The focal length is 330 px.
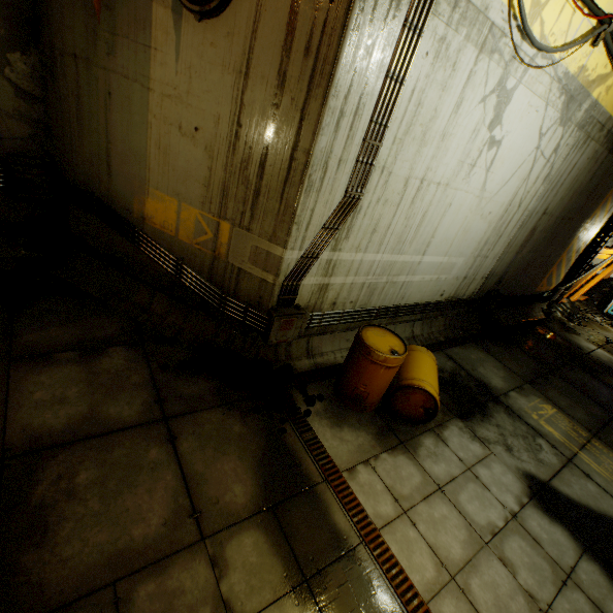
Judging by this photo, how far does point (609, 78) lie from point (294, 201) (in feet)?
21.6

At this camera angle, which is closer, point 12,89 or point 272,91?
point 272,91

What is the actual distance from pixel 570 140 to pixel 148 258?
27.0 ft

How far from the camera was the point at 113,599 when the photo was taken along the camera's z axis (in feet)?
8.73

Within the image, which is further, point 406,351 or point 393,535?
point 406,351

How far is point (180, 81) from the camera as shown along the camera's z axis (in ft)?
13.5

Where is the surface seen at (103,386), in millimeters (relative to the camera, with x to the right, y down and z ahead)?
(-2602, 1031, 4291)

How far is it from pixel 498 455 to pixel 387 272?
3.53 meters

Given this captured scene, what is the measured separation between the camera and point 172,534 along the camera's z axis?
3144 mm

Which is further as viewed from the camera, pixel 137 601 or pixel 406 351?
pixel 406 351

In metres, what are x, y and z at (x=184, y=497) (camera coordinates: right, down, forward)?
(-1.28, 2.00, 3.44)

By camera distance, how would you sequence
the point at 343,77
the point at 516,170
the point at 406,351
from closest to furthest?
the point at 343,77 < the point at 406,351 < the point at 516,170

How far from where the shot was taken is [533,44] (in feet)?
14.5

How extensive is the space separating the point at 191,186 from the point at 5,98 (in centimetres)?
293

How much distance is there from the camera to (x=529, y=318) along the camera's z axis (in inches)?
439

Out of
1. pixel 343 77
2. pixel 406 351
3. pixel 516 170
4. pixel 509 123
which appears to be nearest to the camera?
pixel 343 77

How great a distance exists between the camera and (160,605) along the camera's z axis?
2702 millimetres

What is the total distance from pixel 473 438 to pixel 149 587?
4919 mm

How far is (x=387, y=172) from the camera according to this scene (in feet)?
14.9

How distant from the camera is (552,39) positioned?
15.4 ft

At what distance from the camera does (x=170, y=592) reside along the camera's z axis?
2.78 meters

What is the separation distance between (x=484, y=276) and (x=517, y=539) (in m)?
5.69

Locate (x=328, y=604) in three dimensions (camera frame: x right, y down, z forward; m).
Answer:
(0.21, 2.78, 3.01)
